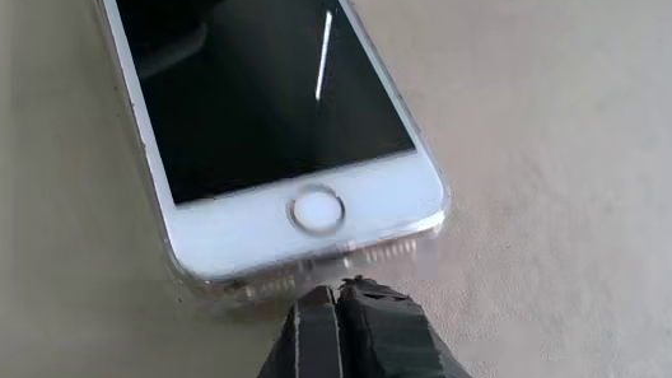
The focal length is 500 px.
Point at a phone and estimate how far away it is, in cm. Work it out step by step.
Location: (288, 157)
Opposite edges: (137, 134), (382, 64)
Apparent size = sqrt((382 - 137)**2 + (134 - 64)**2) = 255 px
True size ~ 5.7 cm
Distance = focal length * true size / apparent size = 500 * 5.7 / 255 = 11.2 cm
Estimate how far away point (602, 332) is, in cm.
11.5
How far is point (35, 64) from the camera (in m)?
0.123
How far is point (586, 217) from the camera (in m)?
0.126
